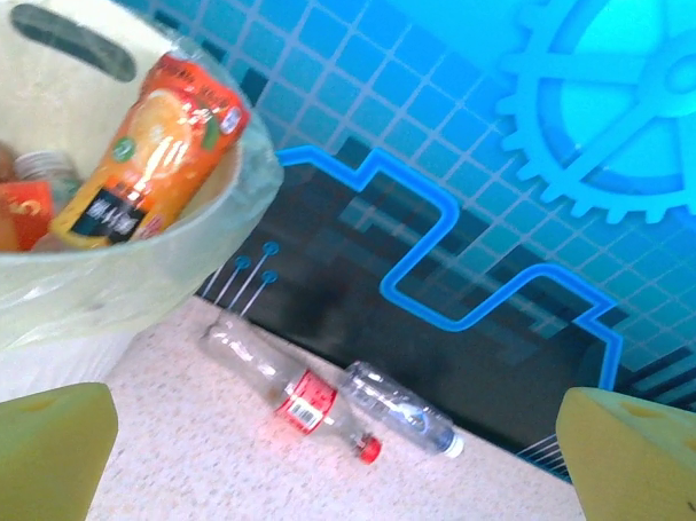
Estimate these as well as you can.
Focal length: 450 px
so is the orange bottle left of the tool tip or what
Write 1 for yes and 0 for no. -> 1
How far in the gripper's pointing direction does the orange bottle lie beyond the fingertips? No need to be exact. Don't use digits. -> one hundred seventy-four millimetres
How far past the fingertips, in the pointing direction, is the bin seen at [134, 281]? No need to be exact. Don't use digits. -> one hundred eleven millimetres
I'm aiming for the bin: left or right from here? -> left
